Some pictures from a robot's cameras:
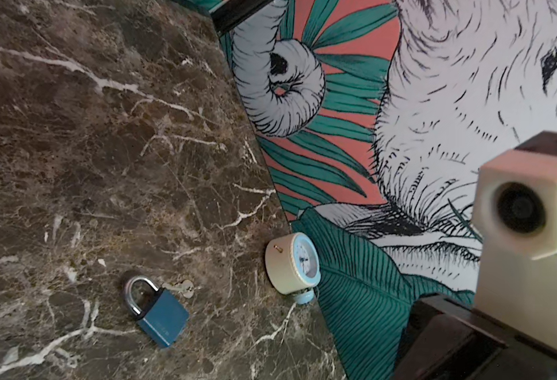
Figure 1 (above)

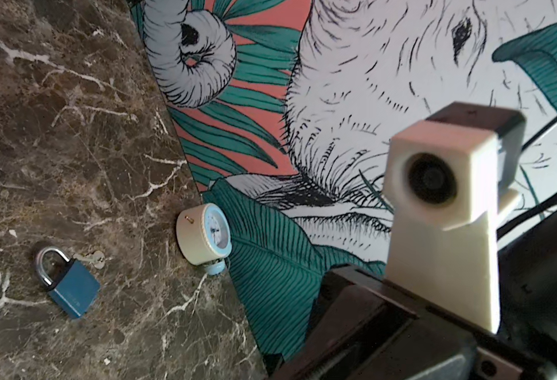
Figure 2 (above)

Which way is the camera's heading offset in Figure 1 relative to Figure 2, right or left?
Left

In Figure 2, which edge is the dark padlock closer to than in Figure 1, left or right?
Left

